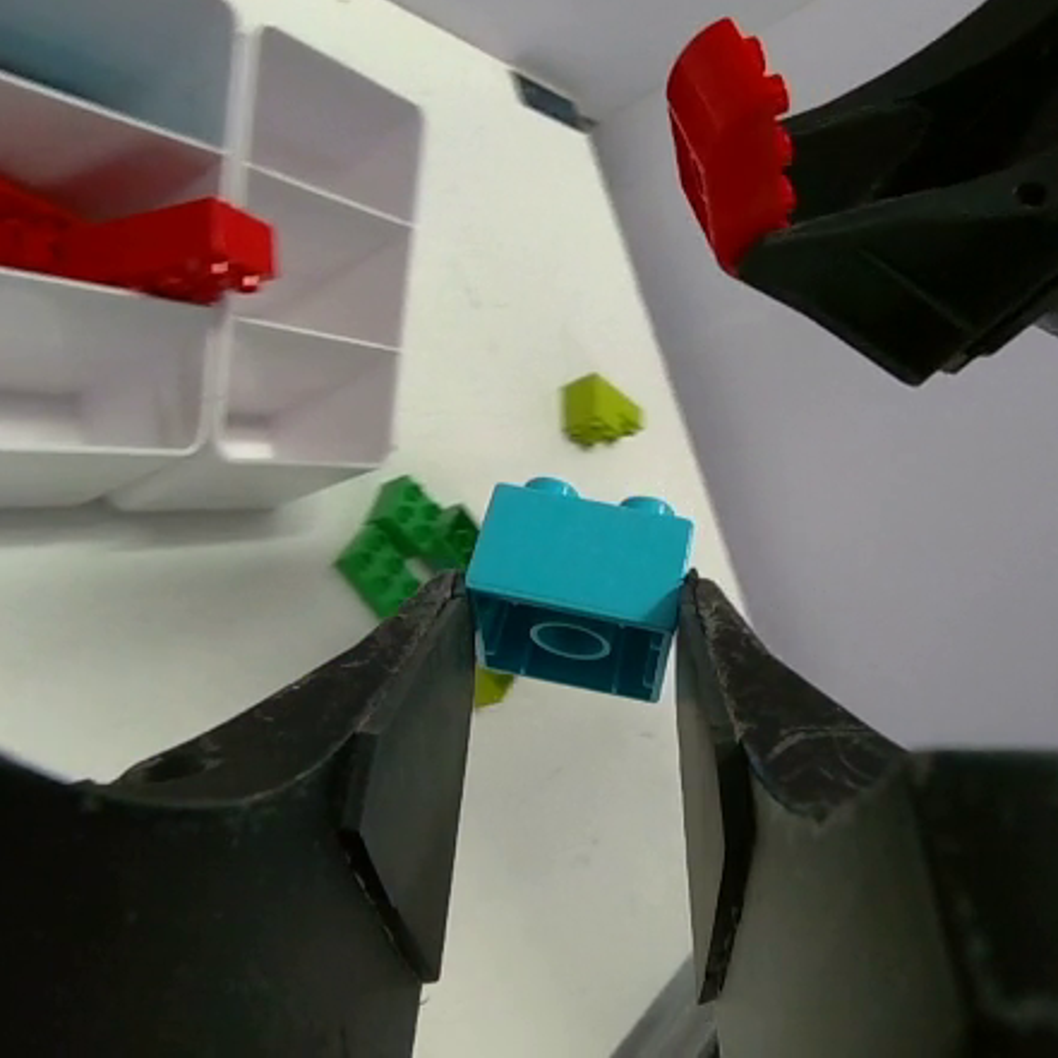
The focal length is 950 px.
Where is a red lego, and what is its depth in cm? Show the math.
Location: (728, 99)
Opposite edges: (717, 23), (749, 248)
Size in pixels = √((749 - 717)² + (248 - 23)²) = 227 px
Real size ≈ 5.5 cm
Depth = focal length × real size / size in pixels = 950 × 5.5 / 227 = 23.0 cm
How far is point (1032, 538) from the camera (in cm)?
81.0
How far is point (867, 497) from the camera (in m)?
0.872
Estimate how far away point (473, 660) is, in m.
0.138
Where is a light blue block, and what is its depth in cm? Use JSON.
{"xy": [576, 576], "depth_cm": 13.9}
